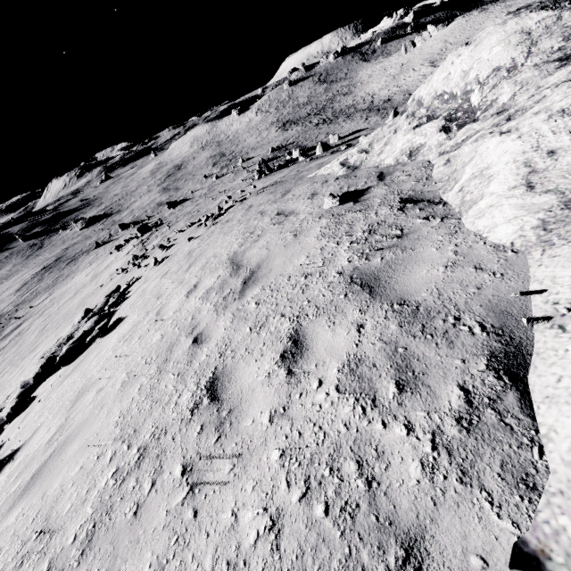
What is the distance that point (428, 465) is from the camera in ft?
5.57

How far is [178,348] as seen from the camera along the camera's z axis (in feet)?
15.1

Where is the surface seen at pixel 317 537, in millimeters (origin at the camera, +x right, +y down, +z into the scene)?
(188, 1494, 1692)

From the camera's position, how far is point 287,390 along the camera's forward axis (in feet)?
8.92

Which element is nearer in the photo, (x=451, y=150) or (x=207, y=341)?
(x=207, y=341)

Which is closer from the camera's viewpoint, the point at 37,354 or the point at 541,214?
the point at 541,214

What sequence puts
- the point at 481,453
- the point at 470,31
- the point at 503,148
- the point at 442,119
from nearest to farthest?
the point at 481,453 < the point at 503,148 < the point at 442,119 < the point at 470,31

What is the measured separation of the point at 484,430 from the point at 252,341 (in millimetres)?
2540

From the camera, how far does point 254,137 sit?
76.8 m

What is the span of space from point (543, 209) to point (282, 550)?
11.9 ft

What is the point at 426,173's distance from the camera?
215 inches

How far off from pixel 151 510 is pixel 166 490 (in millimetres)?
172

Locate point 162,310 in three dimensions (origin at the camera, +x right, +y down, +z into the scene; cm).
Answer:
(-286, 59, 666)

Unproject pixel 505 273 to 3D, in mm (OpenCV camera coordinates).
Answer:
(1941, -106, 2520)

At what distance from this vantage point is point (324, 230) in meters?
5.37

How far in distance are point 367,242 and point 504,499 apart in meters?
3.22

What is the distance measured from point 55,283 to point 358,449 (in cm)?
4885

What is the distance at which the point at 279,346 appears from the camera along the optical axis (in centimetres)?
330

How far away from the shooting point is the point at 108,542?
95.7 inches

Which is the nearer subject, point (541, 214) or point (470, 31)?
point (541, 214)

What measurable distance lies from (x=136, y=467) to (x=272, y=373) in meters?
1.71

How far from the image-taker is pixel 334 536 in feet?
5.42

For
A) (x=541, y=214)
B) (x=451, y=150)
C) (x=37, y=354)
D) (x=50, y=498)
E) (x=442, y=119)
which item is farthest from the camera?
(x=37, y=354)
